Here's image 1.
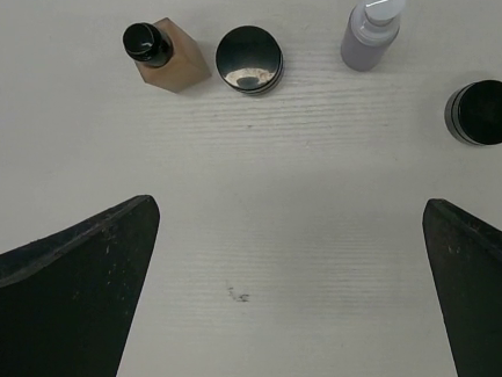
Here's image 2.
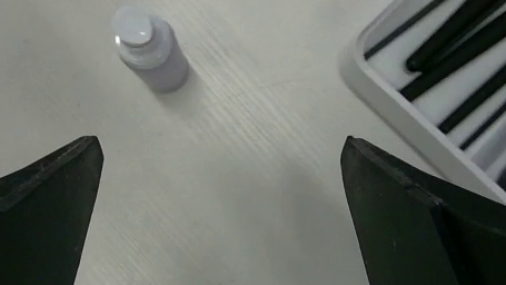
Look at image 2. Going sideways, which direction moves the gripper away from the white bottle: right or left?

Right.

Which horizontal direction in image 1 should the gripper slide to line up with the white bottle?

Right.

